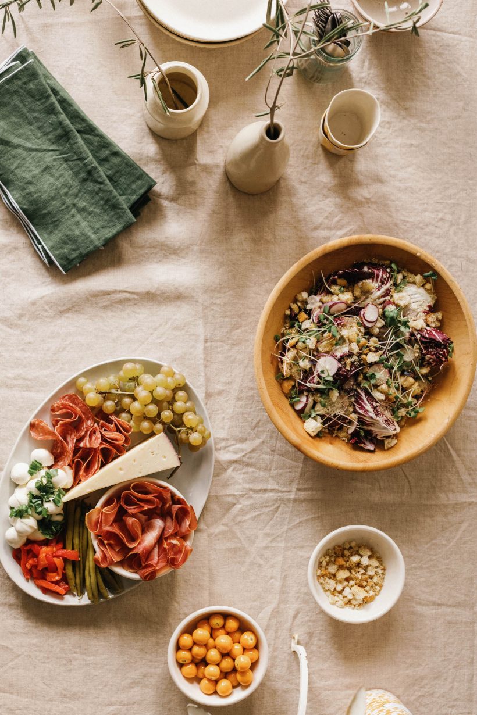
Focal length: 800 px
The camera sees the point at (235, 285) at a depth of 96 centimeters.
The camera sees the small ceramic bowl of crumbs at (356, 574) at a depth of 92 centimeters.
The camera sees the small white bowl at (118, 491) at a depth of 87 centimeters.
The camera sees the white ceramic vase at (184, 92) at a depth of 91 centimeters.
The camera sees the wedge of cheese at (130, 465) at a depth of 86 centimeters.
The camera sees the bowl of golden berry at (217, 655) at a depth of 89 centimeters.
